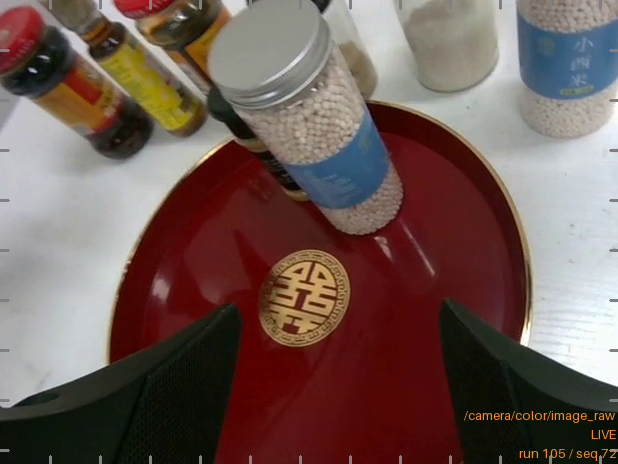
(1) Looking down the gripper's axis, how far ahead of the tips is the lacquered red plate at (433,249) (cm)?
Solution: 11.2
